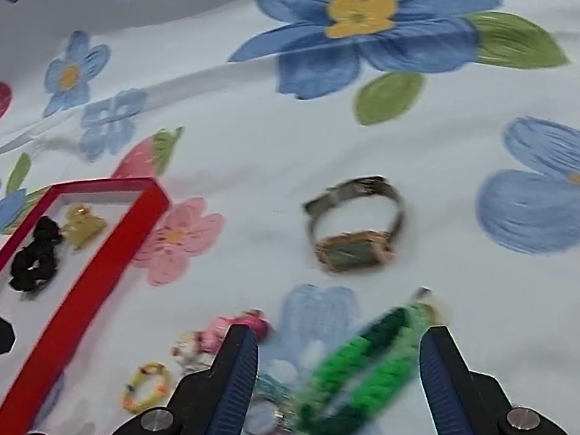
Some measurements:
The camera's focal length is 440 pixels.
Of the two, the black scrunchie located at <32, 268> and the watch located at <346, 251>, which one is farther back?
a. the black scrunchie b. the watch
a
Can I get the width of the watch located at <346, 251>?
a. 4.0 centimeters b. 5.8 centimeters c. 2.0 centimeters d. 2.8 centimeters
b
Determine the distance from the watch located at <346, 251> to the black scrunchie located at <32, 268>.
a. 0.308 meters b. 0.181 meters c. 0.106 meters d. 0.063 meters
a
